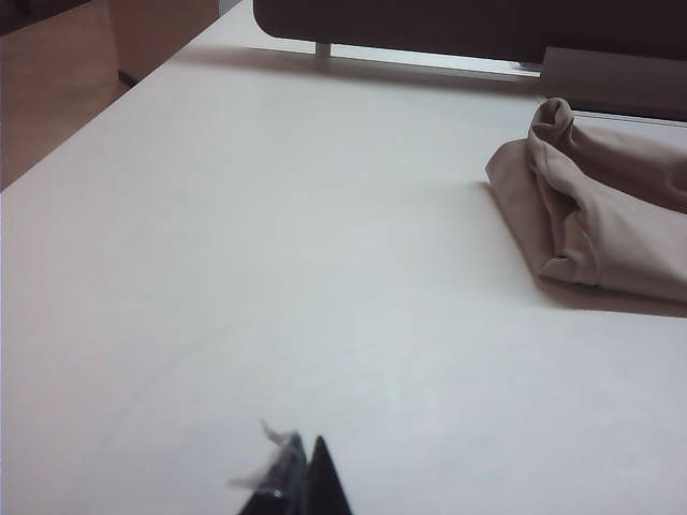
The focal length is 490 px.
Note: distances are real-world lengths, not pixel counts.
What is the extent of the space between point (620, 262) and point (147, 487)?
29.2 cm

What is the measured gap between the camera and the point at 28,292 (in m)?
0.292

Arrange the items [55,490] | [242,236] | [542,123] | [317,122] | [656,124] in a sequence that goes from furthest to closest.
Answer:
1. [656,124]
2. [317,122]
3. [542,123]
4. [242,236]
5. [55,490]

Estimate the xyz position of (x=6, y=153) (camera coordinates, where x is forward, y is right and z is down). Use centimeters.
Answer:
(196.0, -138.7, -42.1)

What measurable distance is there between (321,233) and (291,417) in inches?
6.29

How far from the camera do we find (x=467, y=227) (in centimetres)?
38.3

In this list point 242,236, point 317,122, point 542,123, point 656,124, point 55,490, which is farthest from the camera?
point 656,124

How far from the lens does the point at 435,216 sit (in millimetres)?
395

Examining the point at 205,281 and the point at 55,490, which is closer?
the point at 55,490

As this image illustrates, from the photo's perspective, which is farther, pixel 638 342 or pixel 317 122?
pixel 317 122

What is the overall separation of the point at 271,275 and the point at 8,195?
0.225 m

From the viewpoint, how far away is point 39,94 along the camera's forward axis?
2464 mm

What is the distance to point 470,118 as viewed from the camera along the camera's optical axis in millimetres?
574

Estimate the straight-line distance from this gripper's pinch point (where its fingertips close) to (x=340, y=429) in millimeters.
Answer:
145

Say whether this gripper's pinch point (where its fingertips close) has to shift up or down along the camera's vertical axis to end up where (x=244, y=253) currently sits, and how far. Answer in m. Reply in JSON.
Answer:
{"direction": "up", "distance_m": 0.041}

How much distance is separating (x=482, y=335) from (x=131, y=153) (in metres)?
0.347

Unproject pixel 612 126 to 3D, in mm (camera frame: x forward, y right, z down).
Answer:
(592, 314, -161)

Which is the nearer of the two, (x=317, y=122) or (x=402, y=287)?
(x=402, y=287)

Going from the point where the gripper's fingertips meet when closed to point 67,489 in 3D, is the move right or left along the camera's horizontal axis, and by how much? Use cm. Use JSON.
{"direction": "left", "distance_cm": 10.9}

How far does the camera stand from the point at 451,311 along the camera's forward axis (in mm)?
304

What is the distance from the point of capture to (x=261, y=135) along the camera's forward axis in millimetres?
496

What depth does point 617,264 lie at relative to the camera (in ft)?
1.018

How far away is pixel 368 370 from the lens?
0.262 meters

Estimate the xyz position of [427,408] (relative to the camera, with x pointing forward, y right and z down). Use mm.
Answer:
(246, 38, 75)

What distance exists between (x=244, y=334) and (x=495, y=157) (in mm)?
277

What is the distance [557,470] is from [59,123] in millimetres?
2547

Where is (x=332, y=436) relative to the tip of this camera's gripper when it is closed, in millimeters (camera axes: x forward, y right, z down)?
(135, 0, 46)
